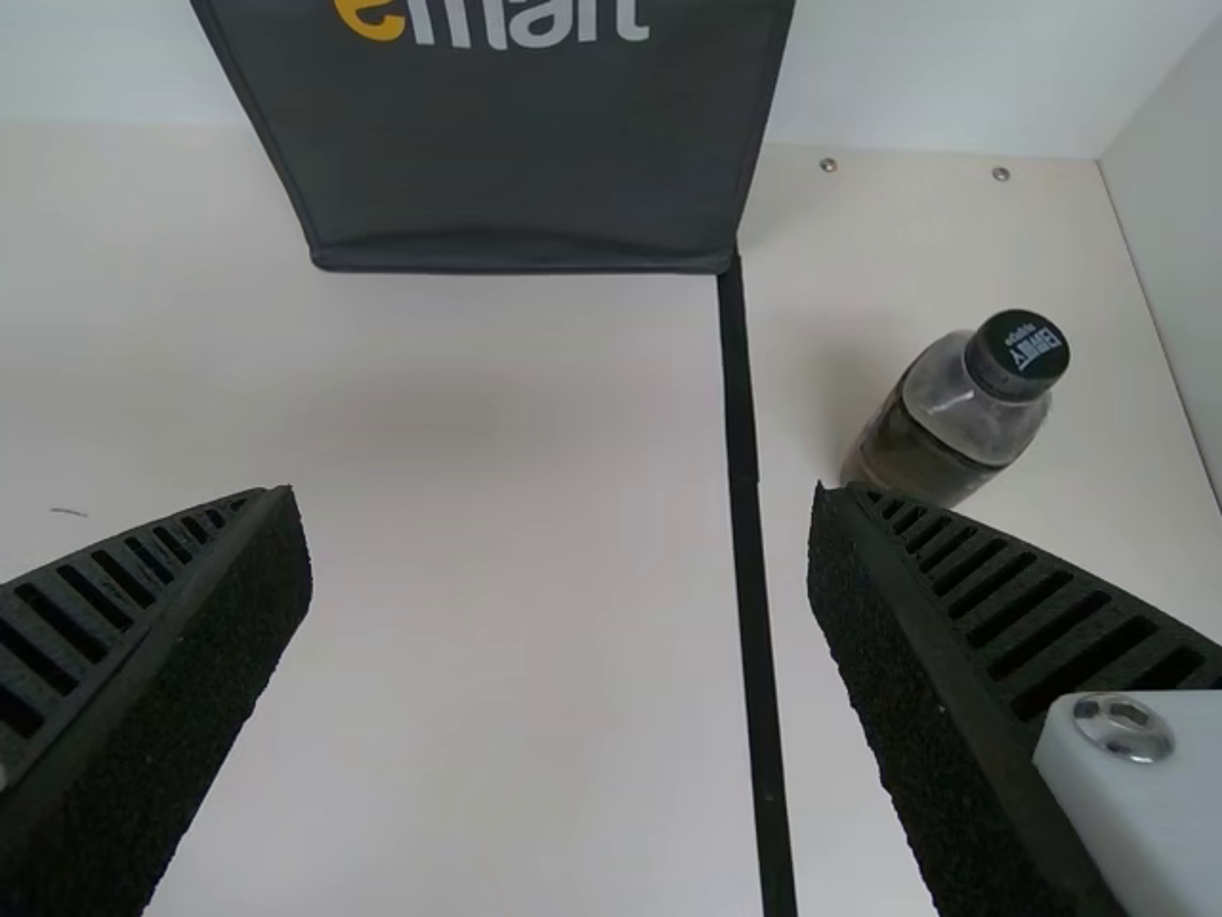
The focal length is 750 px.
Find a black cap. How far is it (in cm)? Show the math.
Location: (1016, 358)
Edge pixels: (984, 388), (1049, 323)
Size in pixels = √((1049 − 984)² + (388 − 323)²) = 92 px
Actual size ≈ 4.1 cm
Depth = focal length × actual size / size in pixels = 750 × 4.1 / 92 = 33.4 cm
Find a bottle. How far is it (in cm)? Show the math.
Location: (965, 409)
Edge pixels: (905, 372), (1018, 453)
Size in pixels = √((1018 − 905)² + (453 − 372)²) = 139 px
Actual size ≈ 6.5 cm
Depth = focal length × actual size / size in pixels = 750 × 6.5 / 139 = 35.1 cm
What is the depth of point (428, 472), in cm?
46.5
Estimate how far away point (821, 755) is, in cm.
40.5
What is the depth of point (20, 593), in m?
0.08
